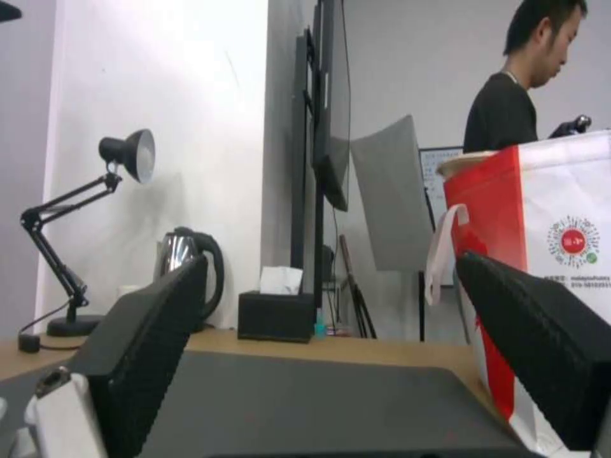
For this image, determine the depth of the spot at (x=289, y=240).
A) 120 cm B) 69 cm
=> A) 120 cm
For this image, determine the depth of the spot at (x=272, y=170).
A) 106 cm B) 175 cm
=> A) 106 cm
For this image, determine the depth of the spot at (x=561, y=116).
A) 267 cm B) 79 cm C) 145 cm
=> A) 267 cm
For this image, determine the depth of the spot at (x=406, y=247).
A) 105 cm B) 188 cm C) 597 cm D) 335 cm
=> B) 188 cm
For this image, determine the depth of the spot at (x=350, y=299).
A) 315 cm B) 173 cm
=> A) 315 cm
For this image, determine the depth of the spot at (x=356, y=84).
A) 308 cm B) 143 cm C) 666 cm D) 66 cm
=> A) 308 cm
